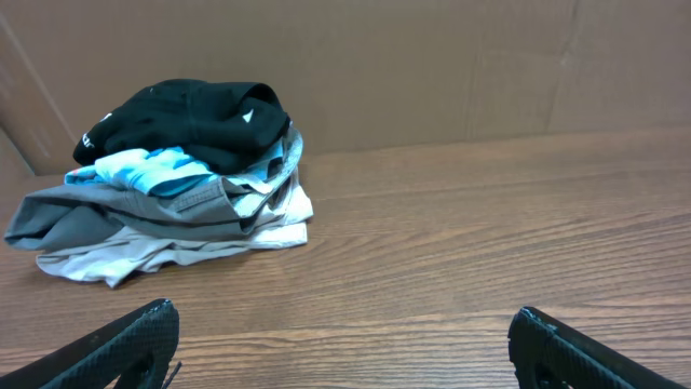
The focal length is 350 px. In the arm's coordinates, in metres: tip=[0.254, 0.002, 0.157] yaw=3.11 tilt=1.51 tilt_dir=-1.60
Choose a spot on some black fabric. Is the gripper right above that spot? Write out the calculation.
Black fabric: pixel (184, 112)
Spot straight below the gripper: below the image
Error right in the image ≈ -0.193 m
Error up in the image ≈ 0.336 m
Image right, in the arm's axes = (cos(yaw), sin(yaw)) = (cos(3.11), sin(3.11)) = (-1.000, 0.032)
Image up, in the arm's axes = (-sin(yaw), cos(yaw)) = (-0.032, -1.000)
Move = error right * image right + error up * image up = -0.193 * (-1.000, 0.032) + 0.336 * (-0.032, -1.000) = (0.182, -0.342) m
Goal = tip + move = (0.254, 0.002) + (0.182, -0.342) = (0.436, -0.340) m
Length of the move = sqrt(0.182^2 + (-0.342)^2) = 0.387 m
Lined up (within 0.02 m)? 0.387 >= 0.02, so no
